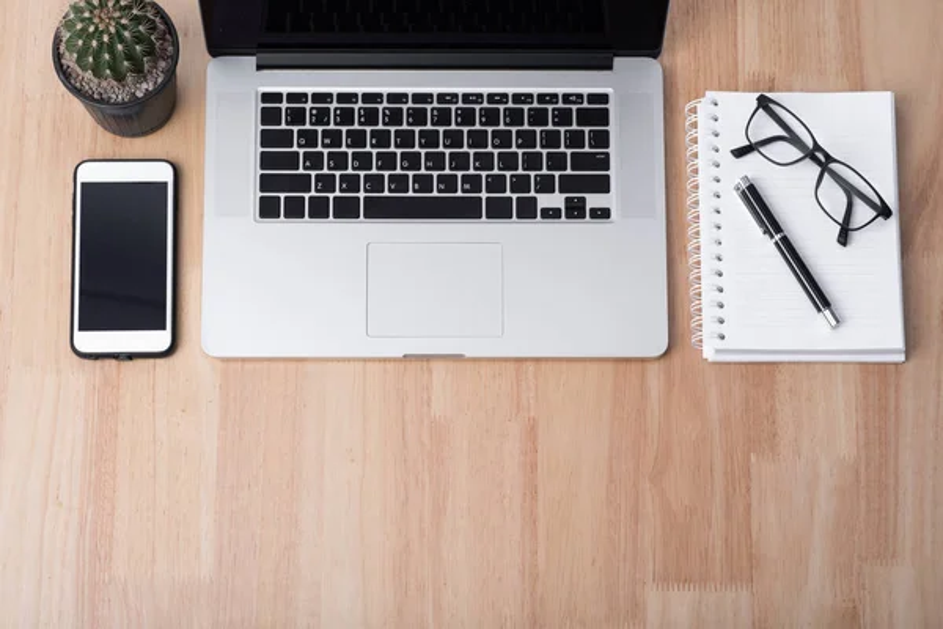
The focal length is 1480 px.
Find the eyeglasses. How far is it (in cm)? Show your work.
Location: (832, 172)
Opposite edges: (753, 112), (874, 220)
Apparent size = sqrt((874 - 753)^2 + (220 - 112)^2) = 162 px
Actual size: about 12.7 cm
Depth = focal length * actual size / apparent size = 1480 * 12.7 / 162 = 116.0 cm
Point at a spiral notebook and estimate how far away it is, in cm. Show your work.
Location: (750, 260)
Opposite edges: (778, 96), (803, 360)
Apparent size = sqrt((803 - 778)^2 + (360 - 96)^2) = 265 px
Actual size: about 20.6 cm
Depth = focal length * actual size / apparent size = 1480 * 20.6 / 265 = 115.0 cm
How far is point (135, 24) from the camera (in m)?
1.100
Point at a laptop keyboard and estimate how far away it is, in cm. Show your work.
Location: (434, 154)
Opposite edges: (258, 154), (613, 158)
Apparent size = sqrt((613 - 258)^2 + (158 - 154)^2) = 355 px
Actual size: about 27.7 cm
Depth = focal length * actual size / apparent size = 1480 * 27.7 / 355 = 115.5 cm
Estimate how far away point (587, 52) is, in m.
1.165
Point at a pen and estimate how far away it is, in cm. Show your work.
Location: (785, 249)
Opposite edges: (741, 178), (836, 326)
Apparent size = sqrt((836 - 741)^2 + (326 - 178)^2) = 176 px
Actual size: about 13.6 cm
Depth = focal length * actual size / apparent size = 1480 * 13.6 / 176 = 114.4 cm
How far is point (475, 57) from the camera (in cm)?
116.6
